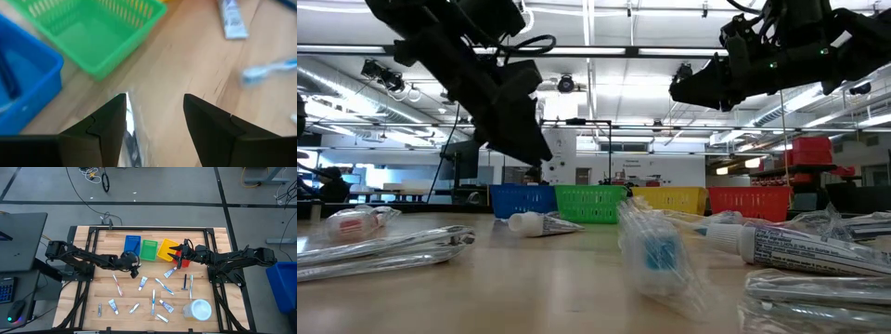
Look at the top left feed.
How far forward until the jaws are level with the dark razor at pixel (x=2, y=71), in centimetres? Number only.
8.3
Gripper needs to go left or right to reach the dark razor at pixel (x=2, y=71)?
left
